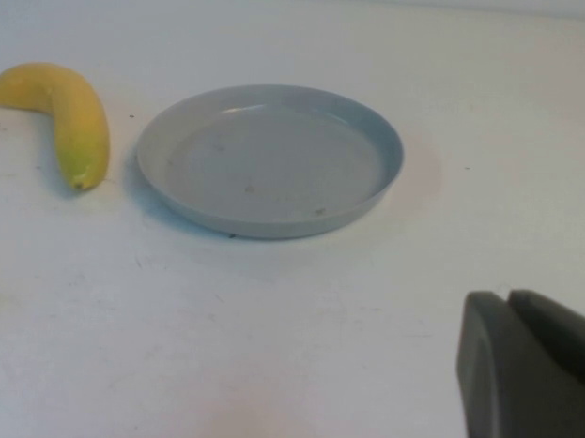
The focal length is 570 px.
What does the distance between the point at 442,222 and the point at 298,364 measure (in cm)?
15.5

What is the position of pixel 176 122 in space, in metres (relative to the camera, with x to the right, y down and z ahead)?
(-0.091, -0.076, 0.449)

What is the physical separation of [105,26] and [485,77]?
0.415m

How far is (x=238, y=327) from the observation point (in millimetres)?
305

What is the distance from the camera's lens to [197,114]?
0.463 meters

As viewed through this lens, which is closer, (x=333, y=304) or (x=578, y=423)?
(x=578, y=423)

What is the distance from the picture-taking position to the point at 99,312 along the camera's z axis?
0.310 meters

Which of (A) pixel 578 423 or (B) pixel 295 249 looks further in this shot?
(B) pixel 295 249

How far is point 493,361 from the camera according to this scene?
3.45 inches

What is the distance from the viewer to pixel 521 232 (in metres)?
0.378

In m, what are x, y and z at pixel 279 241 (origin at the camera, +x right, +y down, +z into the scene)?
(-0.008, 0.014, 0.363)

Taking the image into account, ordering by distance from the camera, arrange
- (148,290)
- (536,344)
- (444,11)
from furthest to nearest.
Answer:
(444,11) → (148,290) → (536,344)

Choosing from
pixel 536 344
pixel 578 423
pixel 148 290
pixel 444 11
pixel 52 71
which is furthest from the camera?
pixel 444 11

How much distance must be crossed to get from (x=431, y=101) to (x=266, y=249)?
0.841 ft

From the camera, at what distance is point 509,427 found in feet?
0.230

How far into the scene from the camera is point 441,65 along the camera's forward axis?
23.37 inches

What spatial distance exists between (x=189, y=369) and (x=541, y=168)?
31.2 cm

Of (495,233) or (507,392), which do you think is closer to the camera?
(507,392)

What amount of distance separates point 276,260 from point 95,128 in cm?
16.3

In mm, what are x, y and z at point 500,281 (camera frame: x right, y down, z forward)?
(124, 38, 340)

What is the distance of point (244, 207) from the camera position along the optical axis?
0.384m

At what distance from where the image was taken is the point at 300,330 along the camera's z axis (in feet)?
0.999

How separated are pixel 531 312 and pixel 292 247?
10.16 inches
